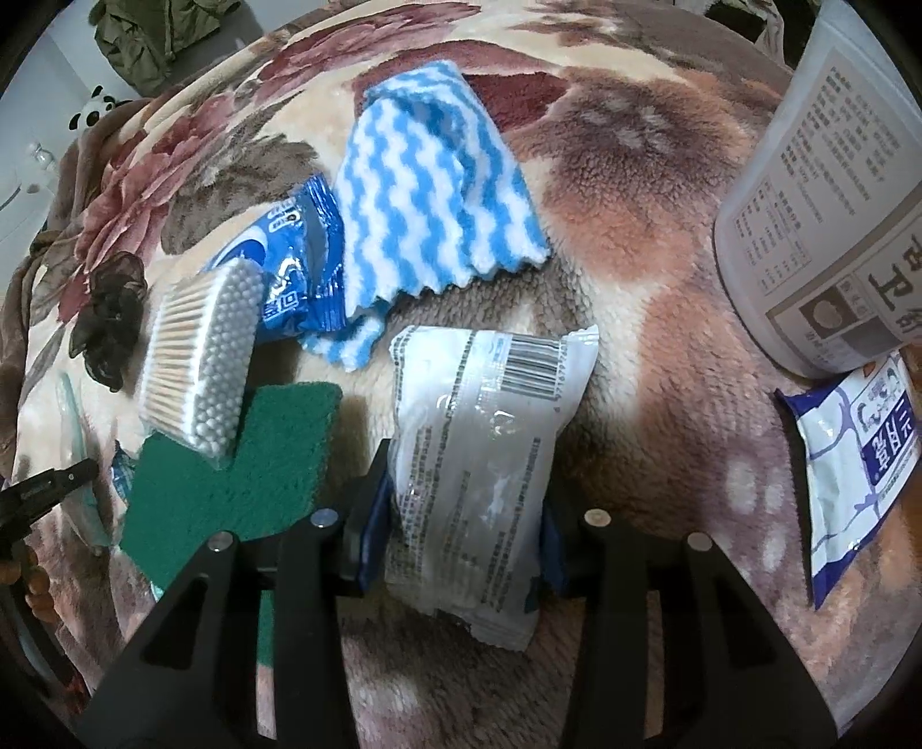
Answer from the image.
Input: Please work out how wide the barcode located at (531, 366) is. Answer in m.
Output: 0.014
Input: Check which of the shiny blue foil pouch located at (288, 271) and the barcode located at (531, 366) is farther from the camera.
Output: shiny blue foil pouch
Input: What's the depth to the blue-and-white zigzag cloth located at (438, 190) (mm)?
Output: 124
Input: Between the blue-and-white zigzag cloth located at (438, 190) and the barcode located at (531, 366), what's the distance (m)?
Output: 0.077
